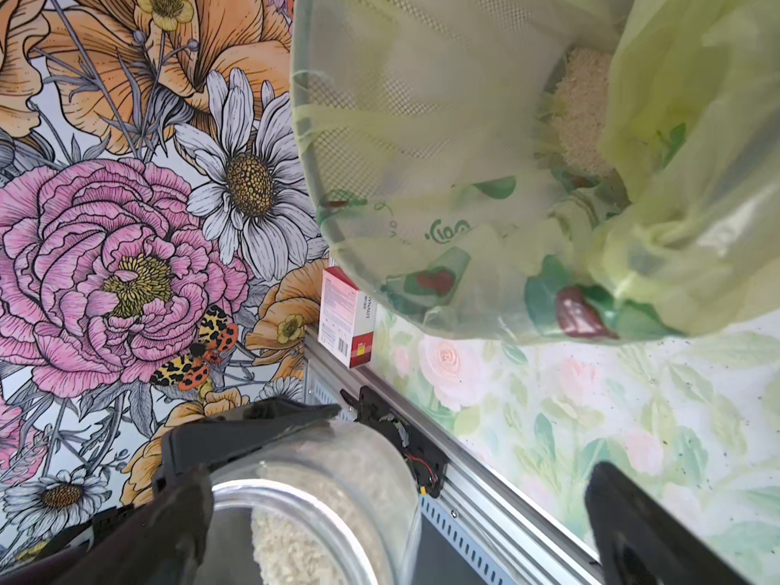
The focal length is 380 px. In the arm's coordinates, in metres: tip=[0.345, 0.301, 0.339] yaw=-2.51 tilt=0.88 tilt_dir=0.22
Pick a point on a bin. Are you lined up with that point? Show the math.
Bin: at (426, 112)
Where the gripper would land, going straight down: (701, 287)
Gap right in the picture ≈ -0.136 m
Gap up in the picture ≈ 0.122 m
Picture right, in the arm's axes = (cos(yaw), sin(yaw)) = (cos(-2.51), sin(-2.51)) = (-0.807, -0.590)
Picture up, in the arm's axes = (-sin(yaw), cos(yaw)) = (0.590, -0.807)
Move = gap right × picture right + gap up × picture up = -0.136 × (-0.807, -0.590) + 0.122 × (0.590, -0.807) = (0.182, -0.018) m
New position = tip + move = (0.345, 0.301) + (0.182, -0.018) = (0.527, 0.283) m
Distance to move = √(0.182² + (-0.018)²) = 0.183 m
Lined up (within 0.02 m)? 0.183 ≥ 0.02, so no
